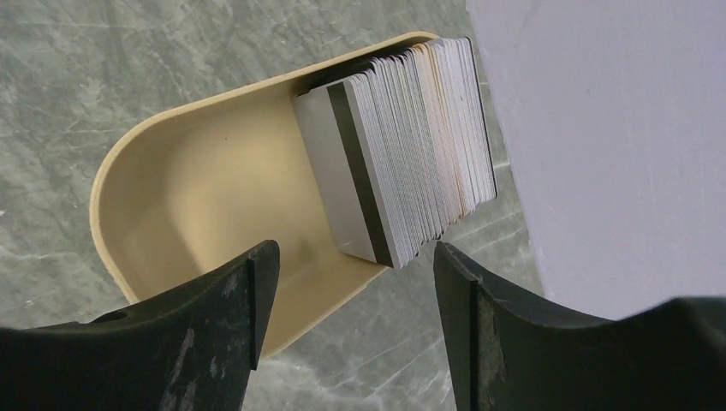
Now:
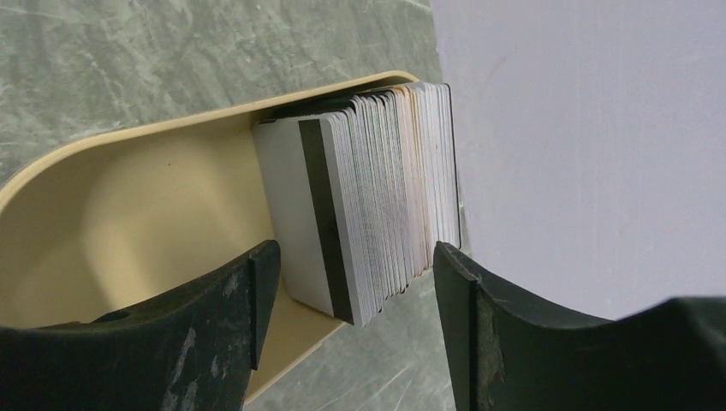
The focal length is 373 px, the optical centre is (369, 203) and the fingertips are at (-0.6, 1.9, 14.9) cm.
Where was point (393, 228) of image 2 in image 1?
[423, 179]
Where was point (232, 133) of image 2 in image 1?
[275, 107]
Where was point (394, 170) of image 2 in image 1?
[419, 125]
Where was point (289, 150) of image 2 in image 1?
[323, 117]
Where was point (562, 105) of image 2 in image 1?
[602, 46]
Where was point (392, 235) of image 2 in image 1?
[422, 187]
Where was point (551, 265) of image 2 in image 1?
[608, 213]
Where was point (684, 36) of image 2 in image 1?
out of view
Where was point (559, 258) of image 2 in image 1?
[616, 205]
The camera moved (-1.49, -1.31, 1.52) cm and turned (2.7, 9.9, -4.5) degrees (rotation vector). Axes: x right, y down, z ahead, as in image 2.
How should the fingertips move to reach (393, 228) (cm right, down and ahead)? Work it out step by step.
Match in image 1: (423, 179)
Lens distortion: small
Corrected for the turn = (423, 179) rotated by (-2.7, -9.9, 4.5) degrees = (359, 199)
Disparity in x = 359 - 393 = -34 px
Pixels from centre = 359 - 369 = -10 px
Depth = (focal length · move right - pixels from centre · move ahead) / disparity = (373 · (-1.49) - (-10) · 1.52) / (-34) = (-555.77 - (-15.2)) / (-34) = -540.57 / (-34) = 15.9 cm
Right of the camera = (x - centre x) · depth / focal length = (393 - 369) · 15.9 / 373 = 1.0 cm
Down from the camera = (y - centre y) · depth / focal length = (228 - 203) · 15.9 / 373 = 1.1 cm
Offset = (right, down, depth) - fingertips = (1.0, 1.1, 15.9) - (-0.6, 1.9, 14.9) = (1.6, -0.8, 1.0) cm
Between the fingers? maybe
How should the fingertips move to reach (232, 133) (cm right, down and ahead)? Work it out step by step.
Match in image 1: (275, 107)
Lens distortion: small
Corrected for the turn = (275, 107) rotated by (-2.7, -9.9, 4.5) degrees = (212, 110)
Disparity in y = 110 - 133 = -23 px
Pixels from centre = 110 - 203 = -93 px
Depth = (focal length · move down - pixels from centre · move ahead) / disparity = (373 · (-1.31) - (-93) · 1.52) / (-23) = (-488.63 - (-141.36)) / (-23) = -347.27 / (-23) = 15.1 cm
Right of the camera = (x - centre x) · depth / focal length = (232 - 369) · 15.1 / 373 = -5.5 cm
Down from the camera = (y - centre y) · depth / focal length = (133 - 203) · 15.1 / 373 = -2.8 cm
Offset = (right, down, depth) - fingertips = (-5.5, -2.8, 15.1) - (-0.6, 1.9, 14.9) = (-4.9, -4.7, 0.2) cm
Between the fingers? no
